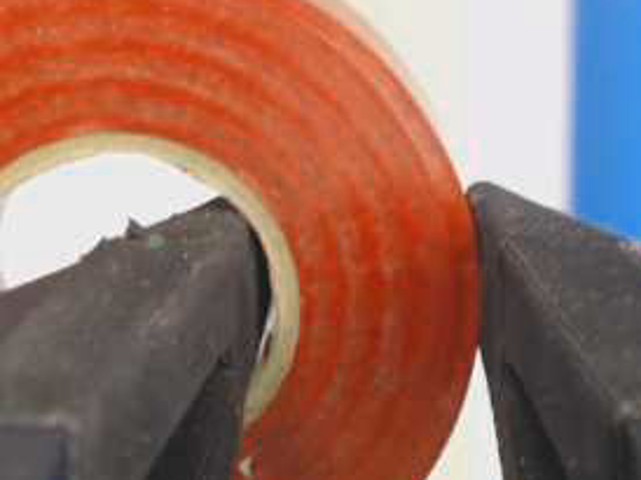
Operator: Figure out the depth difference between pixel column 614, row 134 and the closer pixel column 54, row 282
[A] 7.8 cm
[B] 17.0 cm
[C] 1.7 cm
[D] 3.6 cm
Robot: [B]
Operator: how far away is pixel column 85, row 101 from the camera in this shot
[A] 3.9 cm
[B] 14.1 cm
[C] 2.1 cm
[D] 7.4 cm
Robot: [B]
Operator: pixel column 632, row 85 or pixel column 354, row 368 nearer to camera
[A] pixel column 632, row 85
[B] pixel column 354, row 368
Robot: [B]
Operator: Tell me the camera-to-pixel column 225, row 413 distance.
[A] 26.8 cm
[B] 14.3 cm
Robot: [B]
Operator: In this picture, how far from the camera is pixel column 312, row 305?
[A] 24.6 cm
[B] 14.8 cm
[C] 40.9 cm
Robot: [B]
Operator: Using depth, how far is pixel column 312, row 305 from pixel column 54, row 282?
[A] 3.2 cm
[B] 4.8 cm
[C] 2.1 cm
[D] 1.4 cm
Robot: [A]
